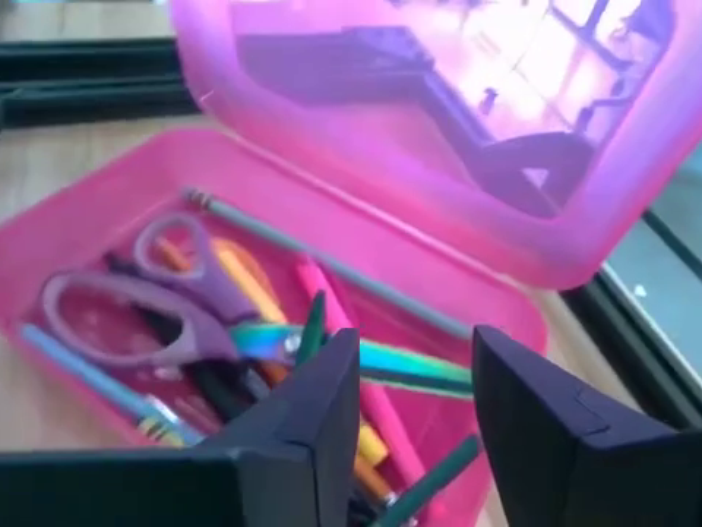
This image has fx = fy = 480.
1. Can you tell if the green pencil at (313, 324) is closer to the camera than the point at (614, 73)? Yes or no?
No
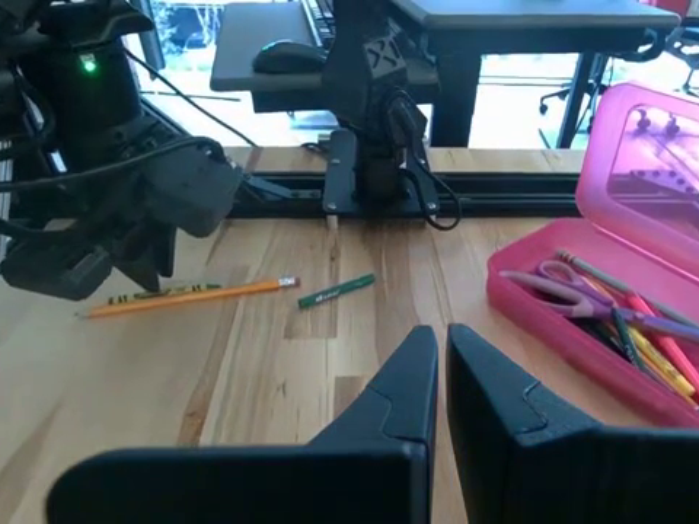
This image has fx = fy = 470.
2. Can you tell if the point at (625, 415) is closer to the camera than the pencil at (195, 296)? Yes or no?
Yes
